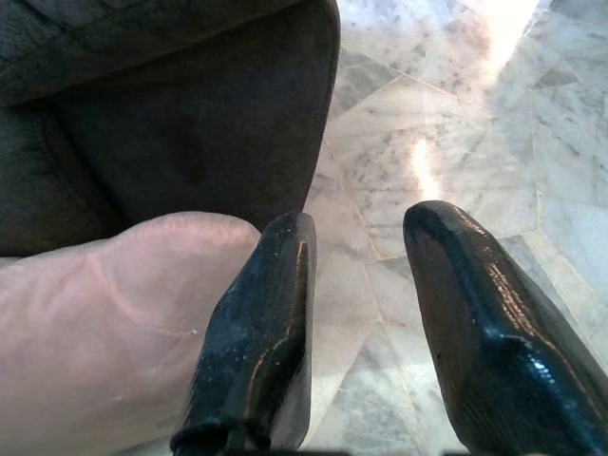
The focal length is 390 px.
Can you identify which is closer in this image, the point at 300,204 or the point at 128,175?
the point at 128,175

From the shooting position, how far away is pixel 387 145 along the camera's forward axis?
2.783 ft

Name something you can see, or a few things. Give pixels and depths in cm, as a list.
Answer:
- pillow (104,324): 31.0 cm

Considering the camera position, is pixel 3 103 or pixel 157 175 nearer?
pixel 3 103

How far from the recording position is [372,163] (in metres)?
0.82

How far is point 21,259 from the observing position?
1.078 feet

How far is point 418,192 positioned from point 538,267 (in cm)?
25.8

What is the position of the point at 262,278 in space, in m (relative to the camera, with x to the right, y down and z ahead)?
(-0.007, 0.010, 0.065)

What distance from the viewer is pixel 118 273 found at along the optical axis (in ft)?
1.02

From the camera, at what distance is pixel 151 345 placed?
0.33 metres

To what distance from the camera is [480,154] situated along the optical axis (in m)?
0.84

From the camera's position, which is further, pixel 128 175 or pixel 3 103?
pixel 128 175

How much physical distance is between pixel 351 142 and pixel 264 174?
0.52m

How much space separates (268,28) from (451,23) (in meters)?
1.13

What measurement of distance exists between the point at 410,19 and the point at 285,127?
3.418 feet

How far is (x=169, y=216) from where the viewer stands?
32.2cm

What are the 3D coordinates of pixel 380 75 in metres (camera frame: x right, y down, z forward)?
(0.197, -0.370, 0.984)

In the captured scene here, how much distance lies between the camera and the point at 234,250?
32.0 centimetres
